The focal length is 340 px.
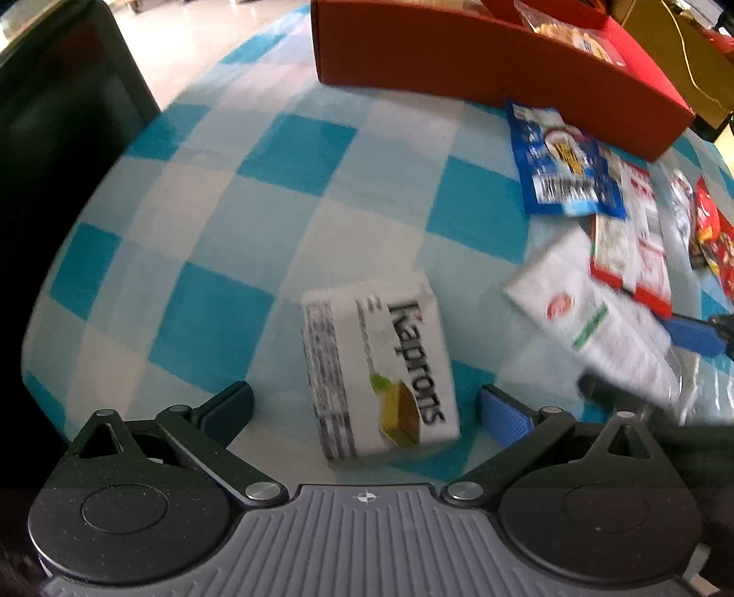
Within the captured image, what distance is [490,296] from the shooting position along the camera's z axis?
0.519ft

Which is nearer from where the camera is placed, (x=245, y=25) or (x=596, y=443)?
(x=596, y=443)

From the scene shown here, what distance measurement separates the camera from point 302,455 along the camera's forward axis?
13.9cm

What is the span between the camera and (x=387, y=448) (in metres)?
0.129

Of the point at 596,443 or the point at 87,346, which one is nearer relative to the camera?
the point at 596,443

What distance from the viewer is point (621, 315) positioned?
139 millimetres

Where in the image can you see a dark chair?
(60, 137)

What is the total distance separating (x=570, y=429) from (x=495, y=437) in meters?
0.045

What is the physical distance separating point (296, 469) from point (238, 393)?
0.043 meters

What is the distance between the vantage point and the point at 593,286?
0.480 feet

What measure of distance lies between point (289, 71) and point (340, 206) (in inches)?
5.32

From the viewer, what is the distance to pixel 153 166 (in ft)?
0.590

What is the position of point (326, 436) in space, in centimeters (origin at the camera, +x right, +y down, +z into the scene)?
(-1.6, 5.1, 13.0)

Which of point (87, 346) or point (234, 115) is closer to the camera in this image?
point (87, 346)

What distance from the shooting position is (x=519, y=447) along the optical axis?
7.5cm

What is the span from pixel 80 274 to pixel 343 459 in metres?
0.192

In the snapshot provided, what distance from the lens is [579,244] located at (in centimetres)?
15.7

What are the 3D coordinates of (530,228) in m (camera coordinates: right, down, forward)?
(0.090, -0.045, 0.169)
